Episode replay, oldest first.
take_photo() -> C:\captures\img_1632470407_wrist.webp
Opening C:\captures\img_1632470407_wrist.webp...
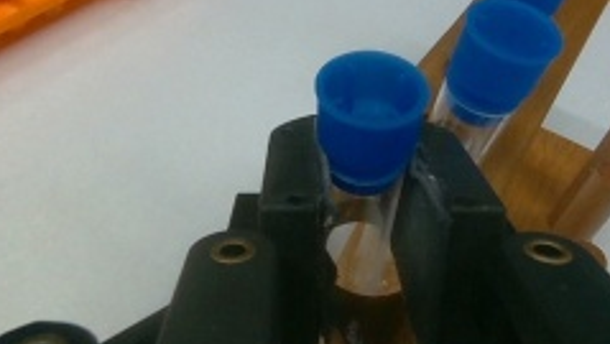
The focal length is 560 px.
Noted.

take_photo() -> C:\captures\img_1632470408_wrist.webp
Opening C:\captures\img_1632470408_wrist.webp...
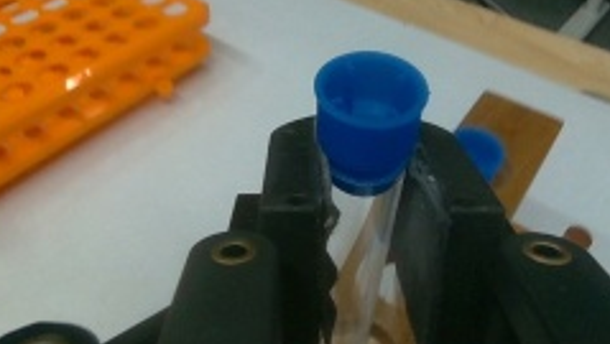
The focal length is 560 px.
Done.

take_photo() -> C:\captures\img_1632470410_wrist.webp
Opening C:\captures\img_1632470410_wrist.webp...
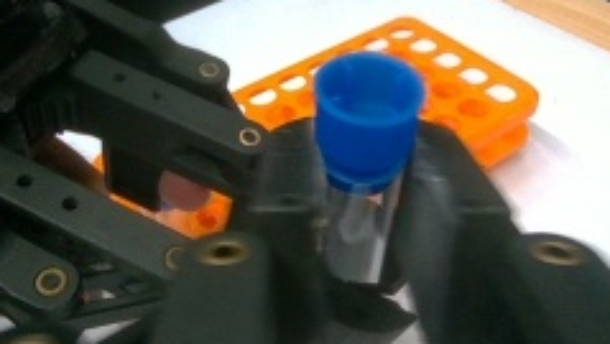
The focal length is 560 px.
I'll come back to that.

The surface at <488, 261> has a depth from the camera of 7.2 cm.
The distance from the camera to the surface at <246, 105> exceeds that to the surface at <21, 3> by 20.2 cm.
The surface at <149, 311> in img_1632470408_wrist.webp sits 26.0 cm from the camera.
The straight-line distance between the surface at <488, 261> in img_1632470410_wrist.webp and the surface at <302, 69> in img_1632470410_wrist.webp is 30.0 cm.
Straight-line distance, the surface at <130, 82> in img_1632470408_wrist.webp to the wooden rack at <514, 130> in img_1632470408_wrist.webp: 23.1 cm.
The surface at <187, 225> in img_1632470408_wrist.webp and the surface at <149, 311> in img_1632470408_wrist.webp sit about 5.1 cm from each other.
